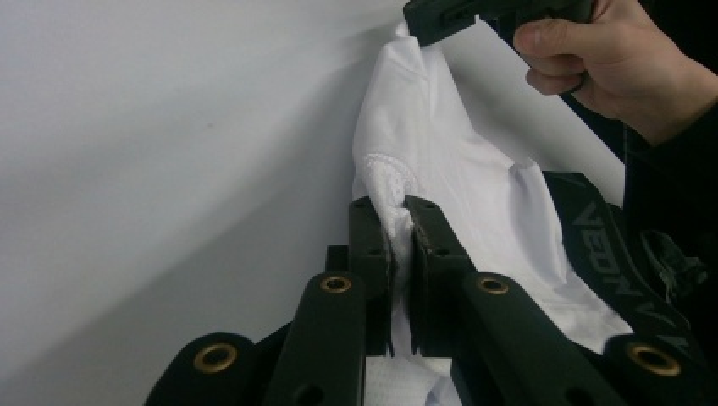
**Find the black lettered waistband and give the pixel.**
(600, 239)

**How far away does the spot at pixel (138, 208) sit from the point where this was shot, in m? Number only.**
0.124

